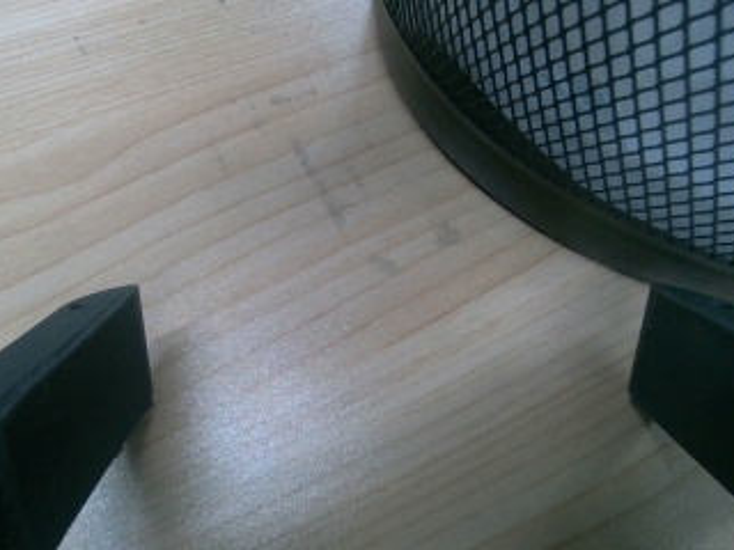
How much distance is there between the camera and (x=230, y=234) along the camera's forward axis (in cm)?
11.2

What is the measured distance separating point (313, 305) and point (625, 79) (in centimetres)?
6.8

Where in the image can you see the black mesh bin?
[641, 127]

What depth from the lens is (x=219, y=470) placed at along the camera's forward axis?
3.61 inches

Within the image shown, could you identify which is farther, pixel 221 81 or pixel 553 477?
pixel 221 81

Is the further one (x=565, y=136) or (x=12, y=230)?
(x=12, y=230)

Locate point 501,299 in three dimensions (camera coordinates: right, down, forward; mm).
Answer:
(29, 5, 110)

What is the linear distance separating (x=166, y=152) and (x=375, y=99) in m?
0.055

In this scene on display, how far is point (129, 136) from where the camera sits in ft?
0.400

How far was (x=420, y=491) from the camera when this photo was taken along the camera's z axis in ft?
0.305

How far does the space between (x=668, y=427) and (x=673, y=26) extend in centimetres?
6.0

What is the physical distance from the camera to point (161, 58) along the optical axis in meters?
0.133

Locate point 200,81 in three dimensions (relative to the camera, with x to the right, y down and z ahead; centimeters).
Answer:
(-4.5, -5.2, 13.0)

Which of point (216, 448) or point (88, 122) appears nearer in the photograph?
point (216, 448)

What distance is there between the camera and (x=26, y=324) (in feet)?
0.326

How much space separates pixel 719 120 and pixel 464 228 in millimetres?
54

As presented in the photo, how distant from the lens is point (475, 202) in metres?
0.120

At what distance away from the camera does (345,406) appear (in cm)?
9.8
